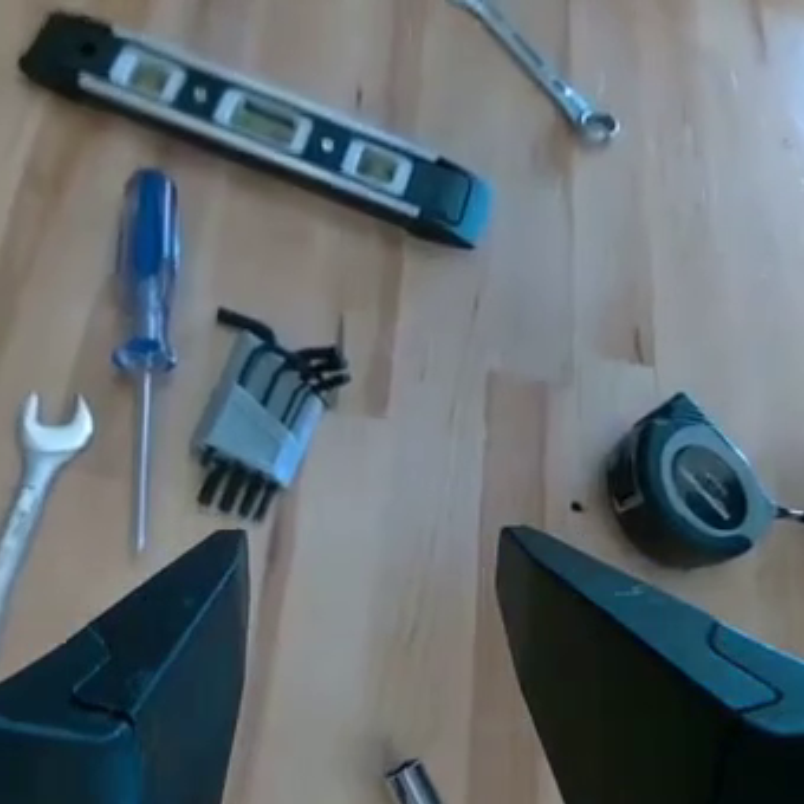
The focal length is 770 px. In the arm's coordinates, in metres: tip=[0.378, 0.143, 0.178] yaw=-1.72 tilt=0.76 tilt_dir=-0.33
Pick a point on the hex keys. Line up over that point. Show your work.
Hex keys: at (256, 415)
Spot straight below the gripper: (247, 668)
Gap right in the picture ≈ -0.001 m
Gap up in the picture ≈ 0.095 m
Picture right, in the arm's axes = (cos(yaw), sin(yaw)) = (cos(-1.72), sin(-1.72)) = (-0.149, -0.989)
Picture up, in the arm's axes = (-sin(yaw), cos(yaw)) = (0.989, -0.149)
Move = gap right * picture right + gap up * picture up = -0.001 * (-0.149, -0.989) + 0.095 * (0.989, -0.149) = (0.094, -0.013) m
New position = tip + move = (0.378, 0.143) + (0.094, -0.013) = (0.472, 0.130) m
Length of the move = sqrt(0.094^2 + (-0.013)^2) = 0.095 m
Lined up before moving (within 0.02 m)? 0.095 >= 0.02, so no
